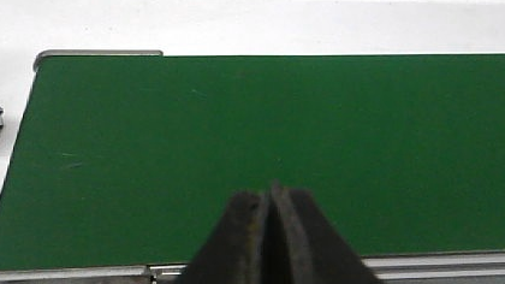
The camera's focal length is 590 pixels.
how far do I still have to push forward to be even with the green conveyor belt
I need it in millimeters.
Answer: The approach depth from the fingertips to the green conveyor belt is about 216 mm.
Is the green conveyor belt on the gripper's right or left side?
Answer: To grasp the green conveyor belt, the jaws have to slide right.
